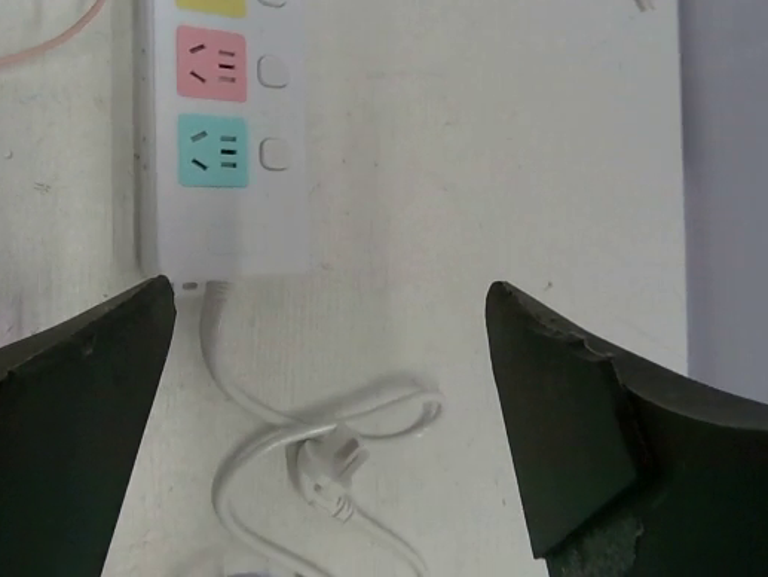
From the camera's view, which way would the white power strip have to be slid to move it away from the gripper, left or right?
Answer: left
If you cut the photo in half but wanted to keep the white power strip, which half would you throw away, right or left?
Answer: right
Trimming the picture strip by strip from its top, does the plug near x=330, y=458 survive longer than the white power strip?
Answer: yes
